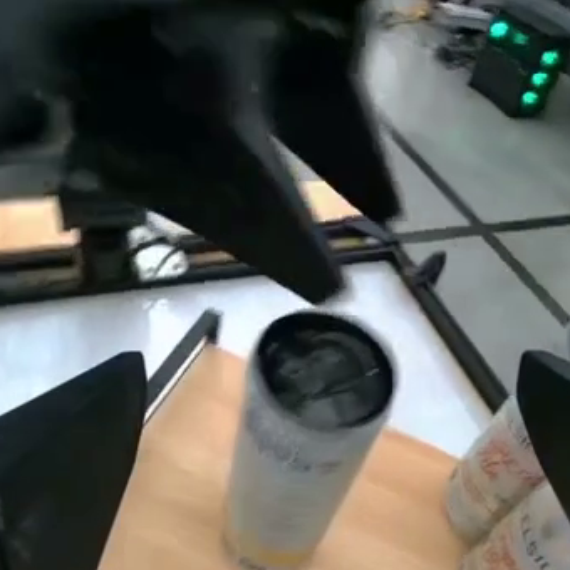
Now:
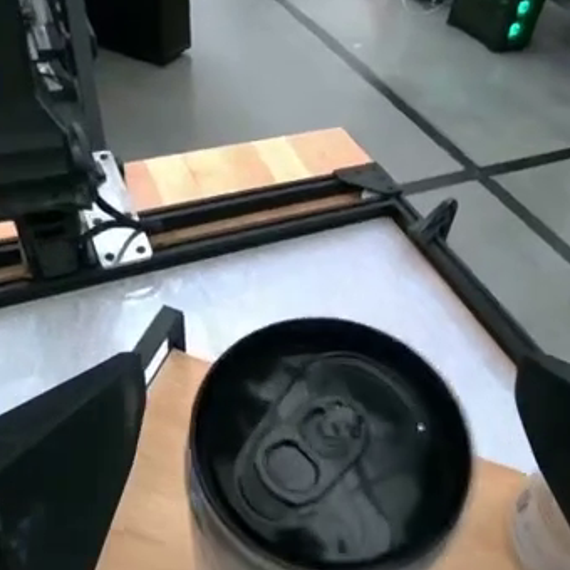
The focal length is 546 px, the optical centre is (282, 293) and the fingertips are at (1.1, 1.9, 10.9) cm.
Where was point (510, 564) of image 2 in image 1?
[442, 519]
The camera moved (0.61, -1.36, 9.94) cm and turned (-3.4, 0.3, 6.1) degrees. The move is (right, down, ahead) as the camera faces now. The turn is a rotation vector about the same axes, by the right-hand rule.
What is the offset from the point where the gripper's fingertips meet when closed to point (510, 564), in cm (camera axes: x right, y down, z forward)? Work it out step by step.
In image 1: (442, 519)
Lens distortion: small
With the camera's turn undone = (442, 519) rotated by (3.4, -0.3, -6.1) degrees = (456, 464)
Disparity in y = 464 - 564 = -100 px
Pixels from centre = 464 - 293 = 171 px
Depth = (focal length * move down - pixels from centre * move ahead) / disparity = (546 * (-1.36) - 171 * 9.94) / (-100) = (-742.56 - 1699.74) / (-100) = -2442.3 / (-100) = 24.4 cm
Right of the camera ≈ 10.3 cm
Down from the camera ≈ 12.3 cm
From the fingertips = (right, down, depth) - fingertips = (10.3, 12.3, 24.4) - (1.1, 1.9, 10.9) = (9.2, 10.4, 13.5) cm
Between the fingers? no
